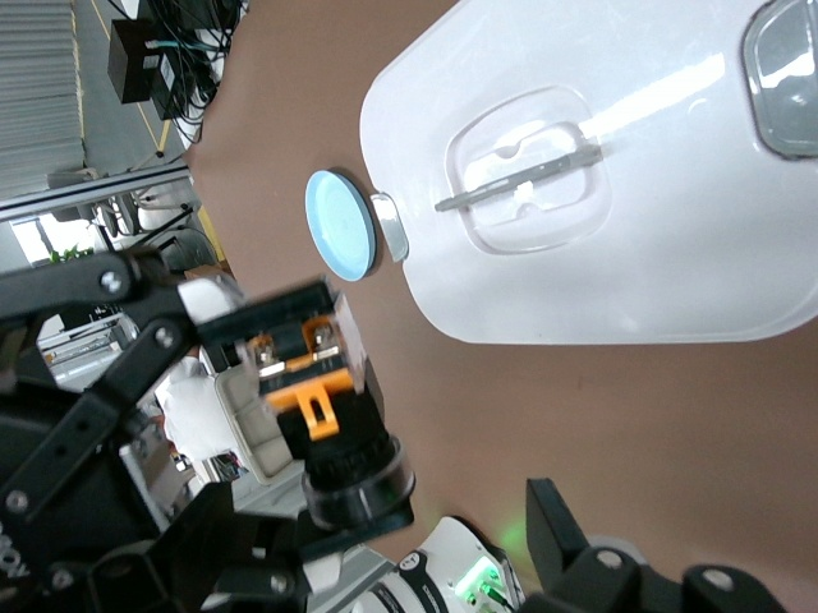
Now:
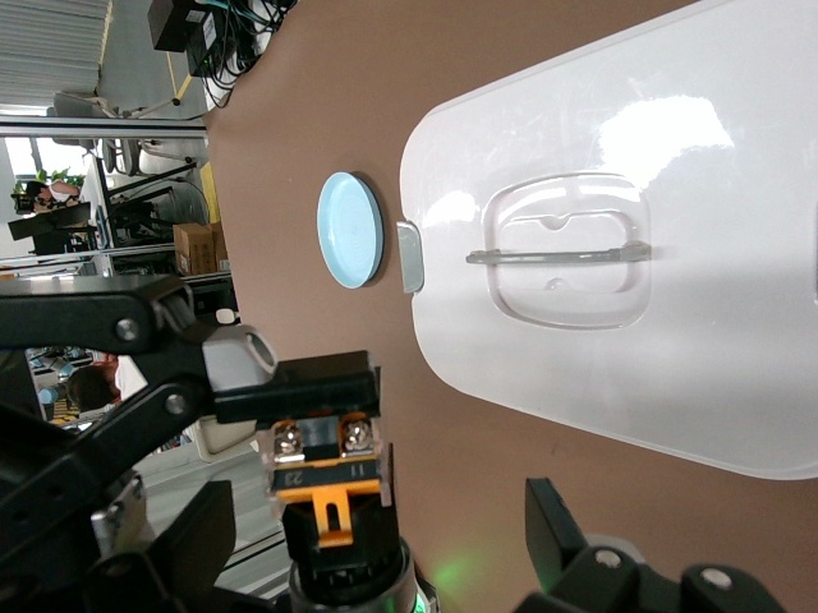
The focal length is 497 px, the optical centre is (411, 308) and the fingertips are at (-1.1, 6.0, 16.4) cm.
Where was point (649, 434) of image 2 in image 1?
[651, 328]
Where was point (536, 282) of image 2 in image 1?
[507, 214]
